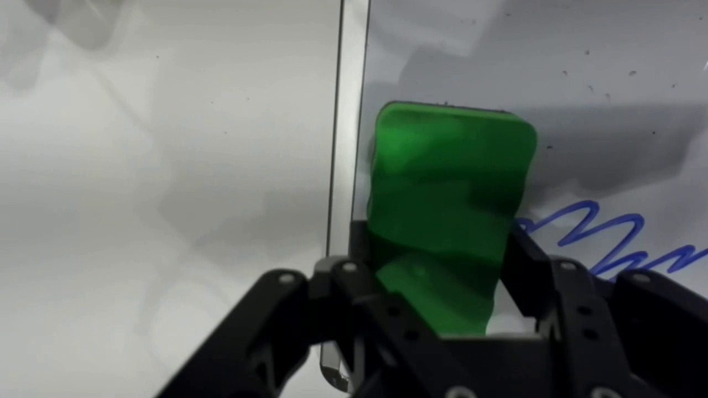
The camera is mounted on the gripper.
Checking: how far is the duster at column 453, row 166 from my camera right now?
It's 15.1cm away.
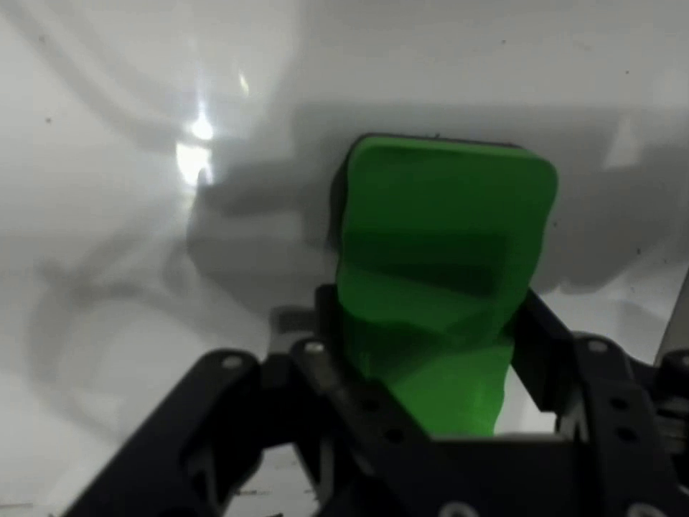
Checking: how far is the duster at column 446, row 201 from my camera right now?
It's 14.1cm away.
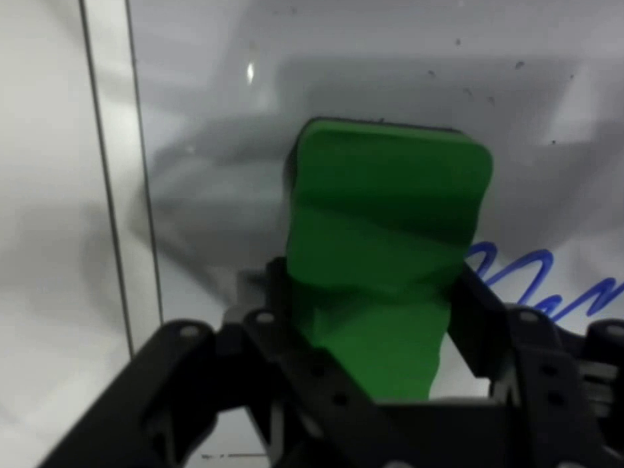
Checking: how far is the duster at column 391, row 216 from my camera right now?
It's 14.5cm away.
